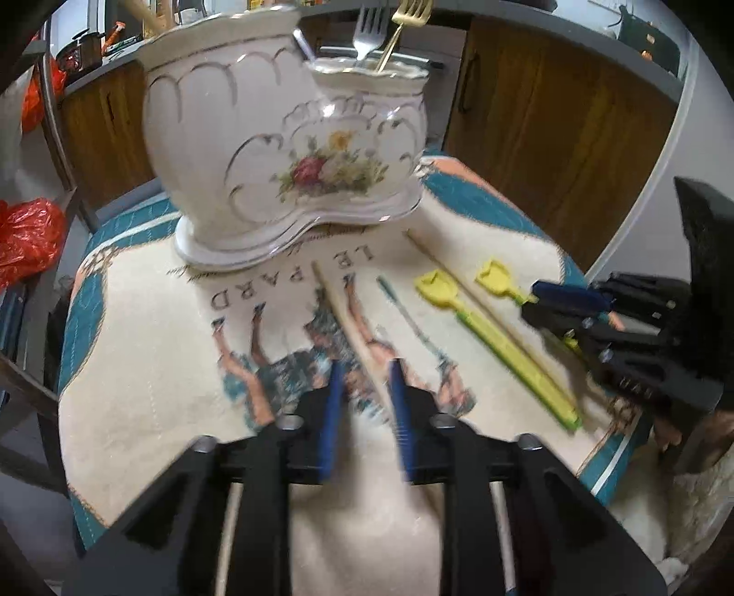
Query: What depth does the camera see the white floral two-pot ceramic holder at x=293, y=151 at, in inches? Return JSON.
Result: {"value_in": 4.8}
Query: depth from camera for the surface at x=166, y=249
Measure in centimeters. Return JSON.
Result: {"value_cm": 17.7}
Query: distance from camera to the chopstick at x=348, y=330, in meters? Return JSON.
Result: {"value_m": 0.154}
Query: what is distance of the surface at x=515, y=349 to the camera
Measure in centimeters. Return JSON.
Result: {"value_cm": 14.5}
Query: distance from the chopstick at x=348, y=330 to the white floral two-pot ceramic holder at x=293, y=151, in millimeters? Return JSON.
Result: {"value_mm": 99}
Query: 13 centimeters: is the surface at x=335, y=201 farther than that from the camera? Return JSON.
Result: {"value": true}
